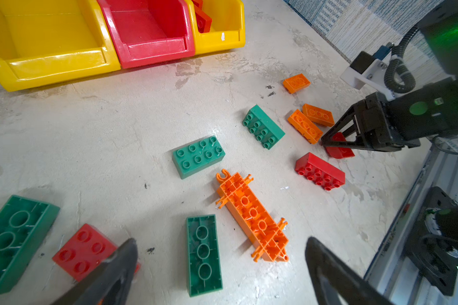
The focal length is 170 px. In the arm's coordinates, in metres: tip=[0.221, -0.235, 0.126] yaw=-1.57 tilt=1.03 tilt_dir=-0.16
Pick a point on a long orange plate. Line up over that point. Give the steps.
Long orange plate: at (250, 216)
Going straight down, the gripper lands at: (194, 251)
Gap right in the picture ~ 0.063 m
Gap up in the picture ~ 0.034 m
Picture right, in the arm's axes = (cos(yaw), sin(yaw)) = (cos(-1.57), sin(-1.57)) = (0.001, -1.000)
Picture up, in the arm's axes = (-sin(yaw), cos(yaw)) = (1.000, 0.001)
Move = gap right * picture right + gap up * picture up = 0.063 * (0.001, -1.000) + 0.034 * (1.000, 0.001) = (0.034, -0.063) m
New position = tip + move = (0.221, -0.235) + (0.034, -0.063) = (0.255, -0.298) m
Length of the move = sqrt(0.034**2 + (-0.063)**2) = 0.072 m
Lined up already (within 0.02 m)? 0.072 >= 0.02, so no
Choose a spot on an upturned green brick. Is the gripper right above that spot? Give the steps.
Upturned green brick: at (202, 253)
Going straight down, the gripper lands at: (194, 251)
Gap right in the picture ~ 0.009 m
Gap up in the picture ~ -0.002 m
Picture right, in the arm's axes = (cos(yaw), sin(yaw)) = (cos(-1.57), sin(-1.57)) = (0.001, -1.000)
Picture up, in the arm's axes = (-sin(yaw), cos(yaw)) = (1.000, 0.001)
Move = gap right * picture right + gap up * picture up = 0.009 * (0.001, -1.000) + (-0.002) * (1.000, 0.001) = (-0.002, -0.009) m
New position = tip + move = (0.221, -0.235) + (-0.002, -0.009) = (0.219, -0.244) m
Length of the move = sqrt((-0.002)**2 + (-0.009)**2) = 0.009 m
Lined up (within 0.02 m)? 0.009 < 0.02, so yes
